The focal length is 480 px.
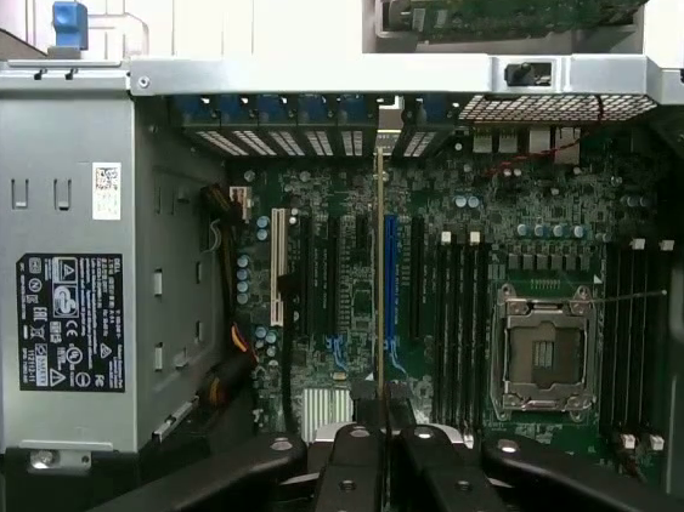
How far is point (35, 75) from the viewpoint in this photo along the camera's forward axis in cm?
21.1

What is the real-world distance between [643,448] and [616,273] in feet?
0.44

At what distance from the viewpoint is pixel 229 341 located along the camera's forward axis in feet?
1.18

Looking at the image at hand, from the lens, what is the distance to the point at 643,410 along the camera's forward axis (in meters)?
0.35

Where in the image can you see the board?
(542,195)

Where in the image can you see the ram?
(382, 269)

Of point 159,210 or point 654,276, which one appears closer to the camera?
point 159,210

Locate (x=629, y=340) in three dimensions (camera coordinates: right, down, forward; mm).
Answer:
(214, 63, 352)

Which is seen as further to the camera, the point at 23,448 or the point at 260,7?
the point at 260,7

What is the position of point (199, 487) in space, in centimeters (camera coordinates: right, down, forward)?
(-2.5, 4.1, 8.4)

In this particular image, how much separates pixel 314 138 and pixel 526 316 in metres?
0.20

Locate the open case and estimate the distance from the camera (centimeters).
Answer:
(322, 75), 20.4 centimeters

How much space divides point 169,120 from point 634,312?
34.3cm

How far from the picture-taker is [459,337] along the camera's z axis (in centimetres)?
35.7

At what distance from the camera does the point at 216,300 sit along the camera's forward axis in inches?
13.63

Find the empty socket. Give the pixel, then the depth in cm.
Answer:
(544, 348), 35.3 cm

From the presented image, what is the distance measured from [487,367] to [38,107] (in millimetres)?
322

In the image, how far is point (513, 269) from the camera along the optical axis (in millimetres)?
354

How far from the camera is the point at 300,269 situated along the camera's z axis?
0.36 metres

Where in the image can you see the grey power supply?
(67,269)

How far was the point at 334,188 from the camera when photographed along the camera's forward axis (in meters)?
0.36

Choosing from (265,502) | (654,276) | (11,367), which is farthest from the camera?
(654,276)
